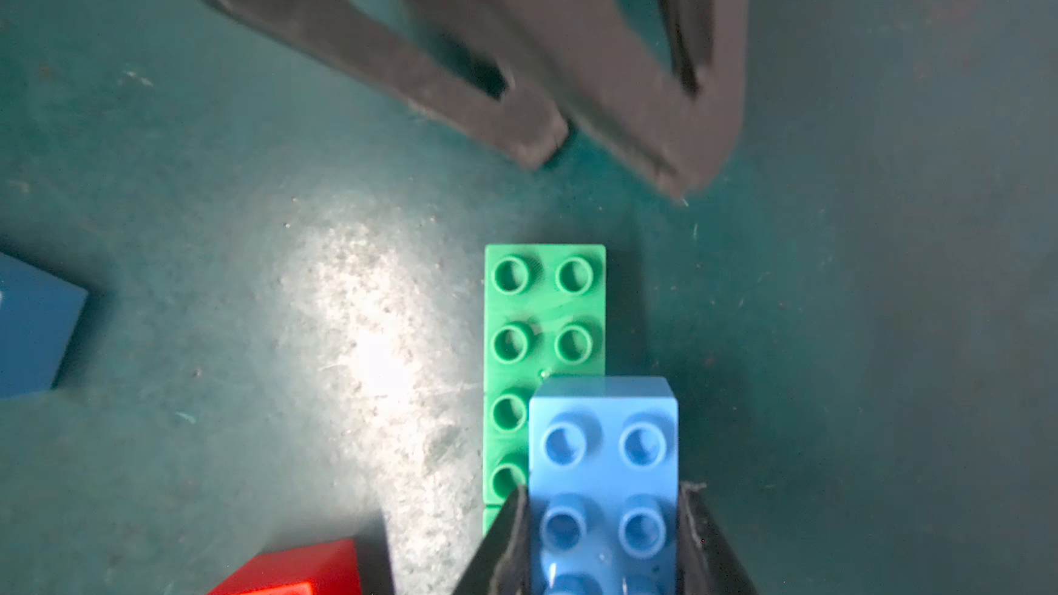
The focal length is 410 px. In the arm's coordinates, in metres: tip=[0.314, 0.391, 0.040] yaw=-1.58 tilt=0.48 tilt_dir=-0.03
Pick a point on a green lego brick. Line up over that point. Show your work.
Green lego brick: pixel (544, 282)
Where the gripper would land: (606, 519)
Offset right in the picture ≈ -0.015 m
Offset up in the picture ≈ 0.051 m
Picture right, in the arm's axes = (cos(yaw), sin(yaw)) = (cos(-1.58), sin(-1.58)) = (-0.009, -1.000)
Picture up, in the arm's axes = (-sin(yaw), cos(yaw)) = (1.000, -0.009)
Move = offset right · picture right + offset up · picture up = -0.015 · (-0.009, -1.000) + 0.051 · (1.000, -0.009) = (0.051, 0.015) m
Goal = tip + move = (0.314, 0.391) + (0.051, 0.015) = (0.365, 0.406) m
Distance to move = √(0.051² + 0.015²) = 0.053 m
Lined up before moving (within 0.02 m)? 0.053 ≥ 0.02, so no
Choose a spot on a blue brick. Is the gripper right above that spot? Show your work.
Blue brick: pixel (604, 431)
Where the gripper would land: (606, 519)
Offset right in the picture ≈ -0.001 m
Offset up in the picture ≈ 0.023 m
Picture right, in the arm's axes = (cos(yaw), sin(yaw)) = (cos(-1.58), sin(-1.58)) = (-0.009, -1.000)
Picture up, in the arm's axes = (-sin(yaw), cos(yaw)) = (1.000, -0.009)
Move = offset right · picture right + offset up · picture up = -0.001 · (-0.009, -1.000) + 0.023 · (1.000, -0.009) = (0.023, 0.001) m
Goal = tip + move = (0.314, 0.391) + (0.023, 0.001) = (0.337, 0.392) m
Distance to move = √(0.023² + 0.001²) = 0.023 m
Lined up (within 0.02 m)? 0.023 ≥ 0.02, so no
